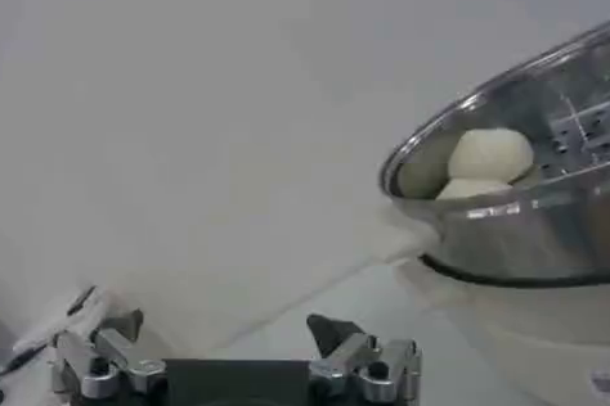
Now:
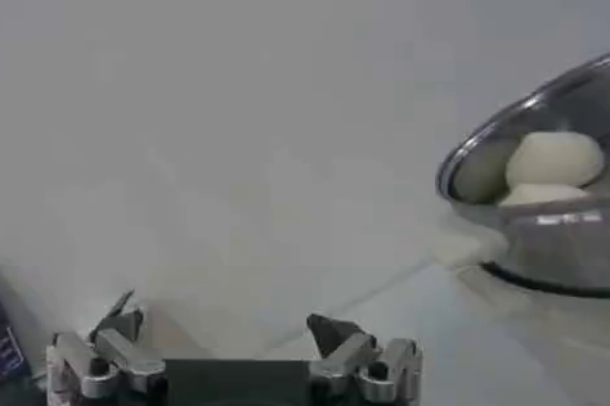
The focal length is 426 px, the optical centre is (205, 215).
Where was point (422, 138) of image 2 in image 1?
[378, 134]
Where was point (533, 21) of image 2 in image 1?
[480, 22]
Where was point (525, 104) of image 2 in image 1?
[462, 105]
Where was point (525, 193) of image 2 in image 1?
[459, 188]
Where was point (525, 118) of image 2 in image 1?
[462, 118]
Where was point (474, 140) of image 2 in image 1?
[416, 139]
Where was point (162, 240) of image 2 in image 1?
[124, 235]
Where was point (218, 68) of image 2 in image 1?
[178, 62]
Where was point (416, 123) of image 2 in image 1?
[371, 120]
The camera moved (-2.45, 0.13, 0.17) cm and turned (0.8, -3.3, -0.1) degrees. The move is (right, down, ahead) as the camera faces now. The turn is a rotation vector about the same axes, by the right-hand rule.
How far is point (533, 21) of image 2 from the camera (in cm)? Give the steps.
Match in image 1: (480, 22)
Lens distortion: small
Corrected for the turn = (480, 22) rotated by (-0.8, 3.3, 0.1) degrees = (515, 22)
Parallax in x = 515 − 533 = -18 px
Pixels from centre = 515 − 205 = 310 px
Depth = (focal length × move right − pixels from centre × move ahead) / parallax = (426 × (-2.45) − 310 × 0.17) / (-18) = (-1043.7 − 52.7) / (-18) = -1096.4 / (-18) = 60.9 cm
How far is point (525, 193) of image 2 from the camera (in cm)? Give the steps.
Match in image 1: (459, 188)
Lens distortion: small
Corrected for the turn = (459, 188) rotated by (-0.8, 3.3, 0.1) degrees = (493, 194)
Parallax in x = 493 − 525 = -32 px
Pixels from centre = 493 − 205 = 288 px
Depth = (focal length × move right − pixels from centre × move ahead) / parallax = (426 × (-2.45) − 288 × 0.17) / (-32) = (-1043.7 − 48.96) / (-32) = -1092.66 / (-32) = 34.1 cm
